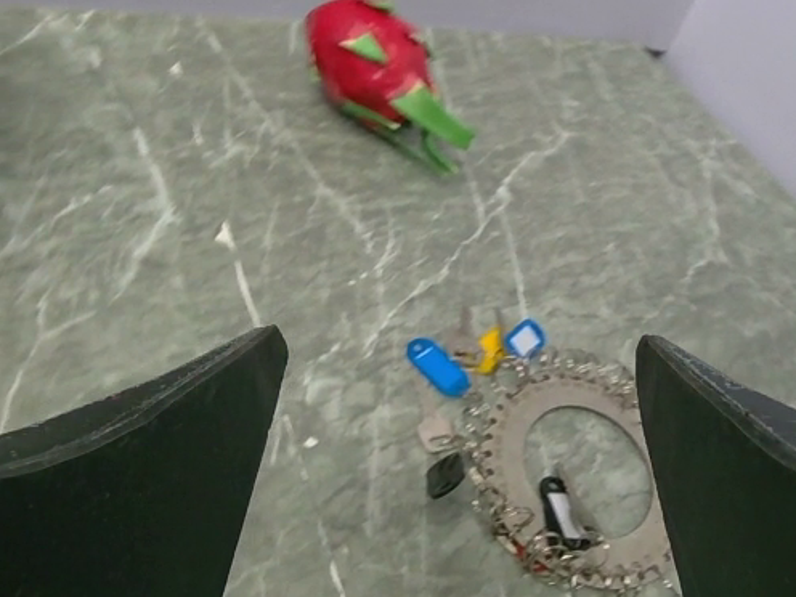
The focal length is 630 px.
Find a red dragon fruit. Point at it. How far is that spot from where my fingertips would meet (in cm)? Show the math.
Where the fingertips would meet: pixel (457, 345), depth ≈ 14.9 cm
Red dragon fruit: pixel (368, 56), depth ≈ 49.2 cm
Forward = object depth - fingertip depth = 49.2 - 14.9 = 34.3 cm
Right of the fingertips ≈ -8.4 cm
Down from the fingertips ≈ -18.5 cm
Total distance = √(forward² + right² + down²) = √(34.3² + (-8.4)² + (-18.5)²) = 39.9 cm
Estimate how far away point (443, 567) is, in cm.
32.2
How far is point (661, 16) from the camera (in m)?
0.848
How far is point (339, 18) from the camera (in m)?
0.502
